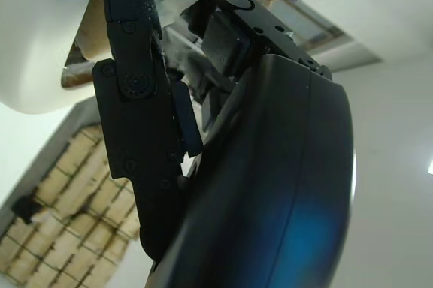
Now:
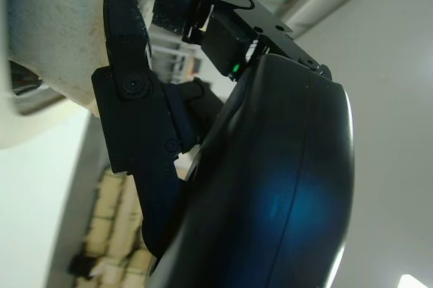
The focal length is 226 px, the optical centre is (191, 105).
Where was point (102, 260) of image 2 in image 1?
[47, 210]
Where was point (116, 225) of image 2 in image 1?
[72, 183]
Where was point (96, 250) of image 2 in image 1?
[45, 199]
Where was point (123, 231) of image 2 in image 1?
[77, 191]
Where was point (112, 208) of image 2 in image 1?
[75, 166]
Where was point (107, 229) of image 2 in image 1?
[62, 184]
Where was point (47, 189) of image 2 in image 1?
[30, 133]
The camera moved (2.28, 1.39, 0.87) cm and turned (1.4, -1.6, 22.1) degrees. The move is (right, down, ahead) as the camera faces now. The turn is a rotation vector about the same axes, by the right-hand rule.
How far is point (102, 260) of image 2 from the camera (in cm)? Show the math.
Same point in image 1: (47, 210)
Lens distortion: small
Corrected for the turn = (47, 210) rotated by (-1.4, 1.6, -22.1) degrees = (104, 261)
Parallax in x = 104 - 102 = 2 px, too small to triangulate
Depth ~ 290.4 cm
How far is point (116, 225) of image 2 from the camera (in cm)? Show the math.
Same point in image 1: (72, 183)
Lens distortion: small
Corrected for the turn = (72, 183) rotated by (-1.4, 1.6, -22.1) degrees = (117, 226)
Parallax in x = 117 - 116 = 1 px, too small to triangulate
Depth ~ 297.5 cm
